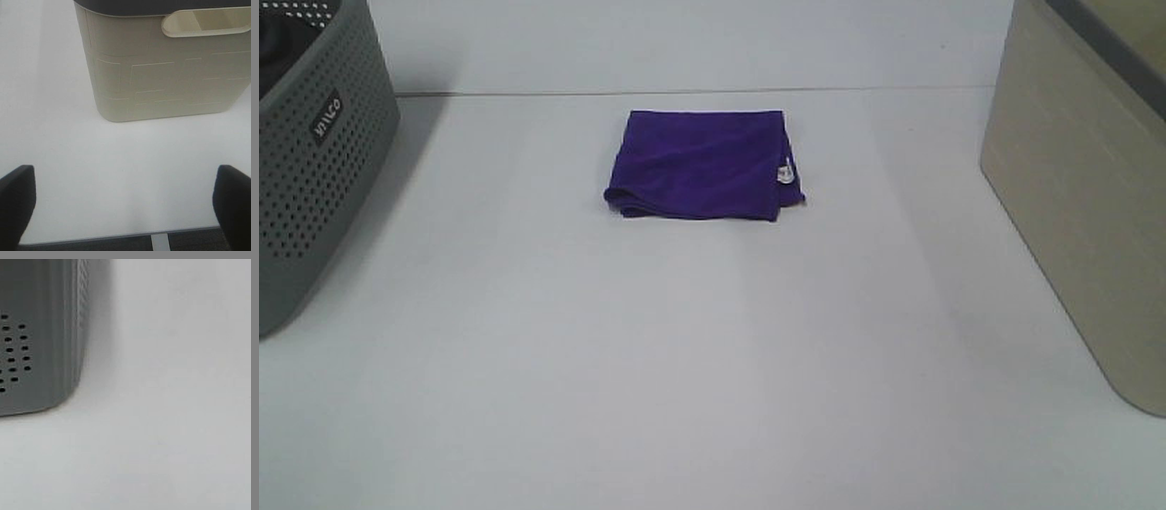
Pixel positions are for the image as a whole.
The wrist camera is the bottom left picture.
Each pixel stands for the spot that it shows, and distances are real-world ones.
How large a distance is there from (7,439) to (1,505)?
0.182ft

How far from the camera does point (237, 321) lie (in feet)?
1.70

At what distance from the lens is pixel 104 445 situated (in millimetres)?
432

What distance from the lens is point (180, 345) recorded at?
1.639 feet

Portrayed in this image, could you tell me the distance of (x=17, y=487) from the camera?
1.339ft

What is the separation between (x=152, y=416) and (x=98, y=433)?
0.04 metres

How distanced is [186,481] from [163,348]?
128mm

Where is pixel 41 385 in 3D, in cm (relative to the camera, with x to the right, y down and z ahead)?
(-6.0, 0.0, 42.1)

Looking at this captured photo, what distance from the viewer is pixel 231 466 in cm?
42.0

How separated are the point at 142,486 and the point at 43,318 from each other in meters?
0.13

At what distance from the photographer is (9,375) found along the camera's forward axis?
40.8 cm

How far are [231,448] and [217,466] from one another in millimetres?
18

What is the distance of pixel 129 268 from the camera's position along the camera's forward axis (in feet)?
1.86

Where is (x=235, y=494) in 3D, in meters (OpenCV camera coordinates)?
(0.074, 0.075, 0.406)

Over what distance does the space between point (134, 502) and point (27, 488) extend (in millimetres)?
75

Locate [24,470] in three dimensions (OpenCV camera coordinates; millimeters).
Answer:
(-71, 61, 417)

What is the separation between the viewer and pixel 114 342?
502 mm

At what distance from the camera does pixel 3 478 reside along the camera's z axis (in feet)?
1.36
